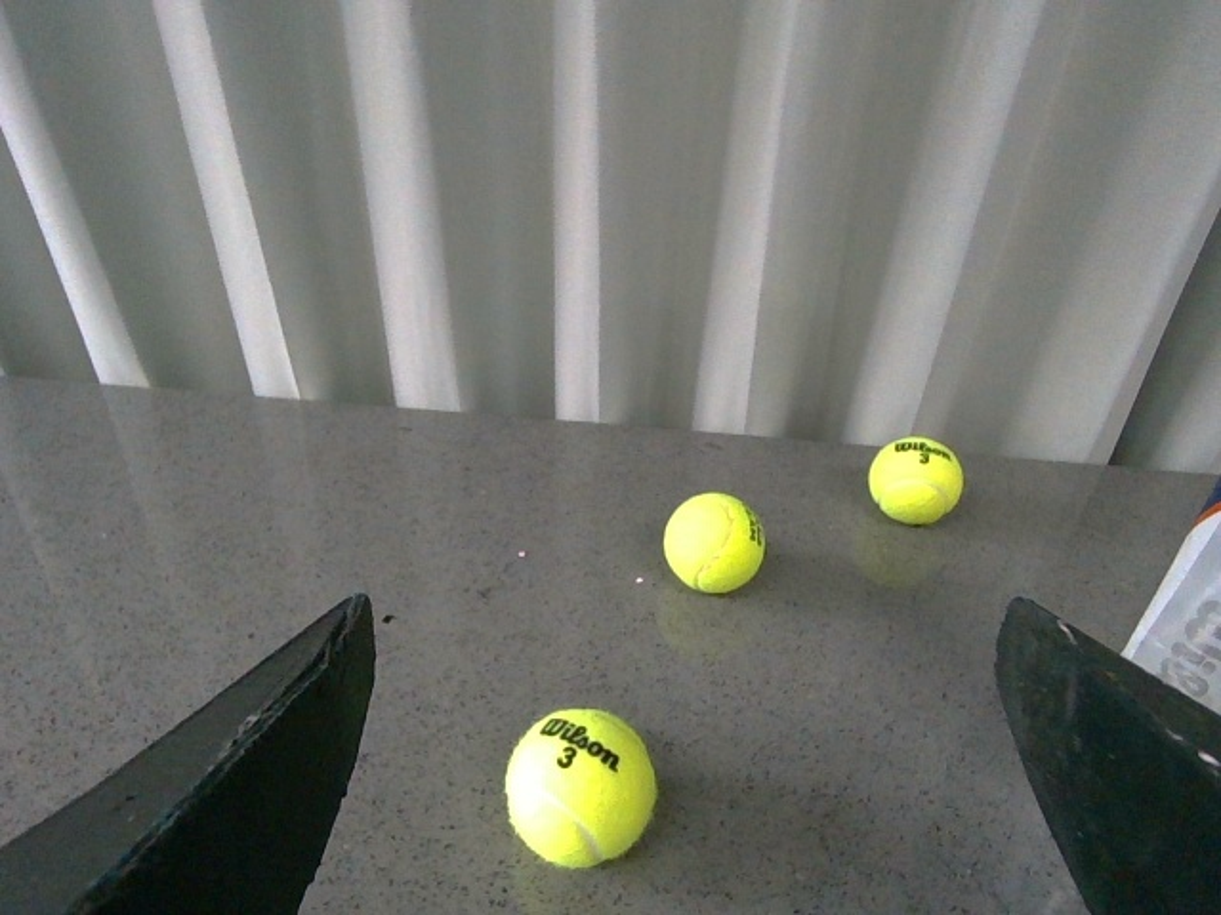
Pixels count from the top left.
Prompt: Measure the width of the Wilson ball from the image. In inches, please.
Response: about 2.7in

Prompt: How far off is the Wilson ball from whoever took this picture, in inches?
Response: about 12.6in

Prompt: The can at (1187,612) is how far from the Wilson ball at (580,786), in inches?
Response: about 10.2in

